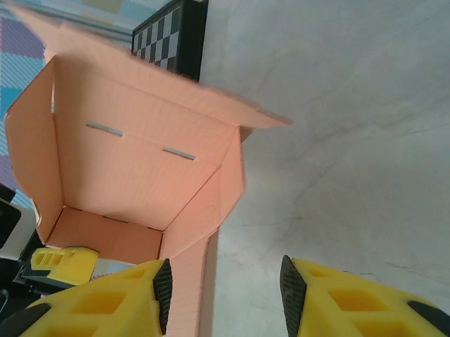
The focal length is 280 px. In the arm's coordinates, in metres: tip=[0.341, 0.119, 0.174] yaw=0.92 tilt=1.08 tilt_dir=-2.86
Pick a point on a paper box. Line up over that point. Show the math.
Paper box: pixel (130, 172)
Spot straight below the gripper: (434, 232)
Gap right in the picture ≈ -0.135 m
Gap up in the picture ≈ 0.045 m
Picture right, in the arm's axes = (cos(yaw), sin(yaw)) = (cos(0.92), sin(0.92)) = (0.606, 0.796)
Picture up, in the arm's axes = (-sin(yaw), cos(yaw)) = (-0.796, 0.606)
Move = gap right × picture right + gap up × picture up = -0.135 × (0.606, 0.796) + 0.045 × (-0.796, 0.606) = (-0.118, -0.080) m
New position = tip + move = (0.341, 0.119) + (-0.118, -0.080) = (0.223, 0.039) m
Length of the move = √((-0.118)² + (-0.080)²) = 0.143 m
Lined up before the move (within 0.02 m)? 0.143 ≥ 0.02, so no
